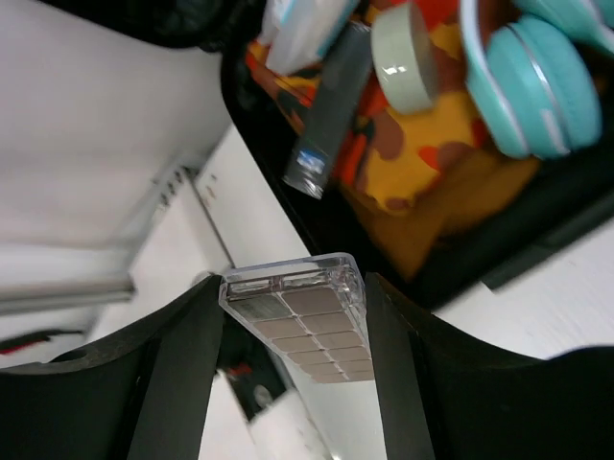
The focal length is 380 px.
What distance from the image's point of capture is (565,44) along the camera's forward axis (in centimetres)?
20.1

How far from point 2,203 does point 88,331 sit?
0.459 m

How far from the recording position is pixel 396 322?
3.74 inches

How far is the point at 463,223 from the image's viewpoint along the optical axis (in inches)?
11.66

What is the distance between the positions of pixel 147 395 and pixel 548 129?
0.241m

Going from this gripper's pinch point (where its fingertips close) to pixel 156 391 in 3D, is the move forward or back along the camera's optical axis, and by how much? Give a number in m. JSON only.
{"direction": "back", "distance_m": 0.070}

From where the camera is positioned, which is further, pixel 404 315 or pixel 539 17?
pixel 539 17

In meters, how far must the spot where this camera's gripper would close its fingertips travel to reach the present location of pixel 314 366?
0.067

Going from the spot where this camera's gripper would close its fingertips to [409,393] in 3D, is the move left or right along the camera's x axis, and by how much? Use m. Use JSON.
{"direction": "right", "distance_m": 0.027}

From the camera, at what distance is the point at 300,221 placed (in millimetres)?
351

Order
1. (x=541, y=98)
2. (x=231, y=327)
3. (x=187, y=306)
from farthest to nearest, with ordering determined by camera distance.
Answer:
(x=231, y=327)
(x=541, y=98)
(x=187, y=306)

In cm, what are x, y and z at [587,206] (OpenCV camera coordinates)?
(15.8, -1.5, 21.2)

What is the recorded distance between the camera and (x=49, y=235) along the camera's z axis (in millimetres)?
686

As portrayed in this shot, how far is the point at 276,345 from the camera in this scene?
0.171 metres

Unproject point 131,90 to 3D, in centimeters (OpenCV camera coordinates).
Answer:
(-25.6, -20.6, 54.4)

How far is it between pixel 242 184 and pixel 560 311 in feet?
1.409

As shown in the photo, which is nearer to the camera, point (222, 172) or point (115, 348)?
point (115, 348)

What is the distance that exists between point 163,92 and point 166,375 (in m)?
0.579

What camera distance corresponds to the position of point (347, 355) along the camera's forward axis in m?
0.179

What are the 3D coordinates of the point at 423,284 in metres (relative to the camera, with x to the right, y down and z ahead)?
(0.090, 0.040, 0.297)

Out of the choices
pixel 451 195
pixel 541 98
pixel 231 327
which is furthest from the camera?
pixel 231 327

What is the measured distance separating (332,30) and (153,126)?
42.6 centimetres

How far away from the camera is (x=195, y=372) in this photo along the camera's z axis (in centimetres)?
10.5

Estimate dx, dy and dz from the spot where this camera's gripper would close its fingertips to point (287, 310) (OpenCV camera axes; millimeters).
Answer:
(-3, 10, -6)

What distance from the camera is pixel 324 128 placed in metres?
0.334

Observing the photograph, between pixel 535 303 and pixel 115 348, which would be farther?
pixel 535 303

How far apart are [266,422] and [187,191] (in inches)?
15.49
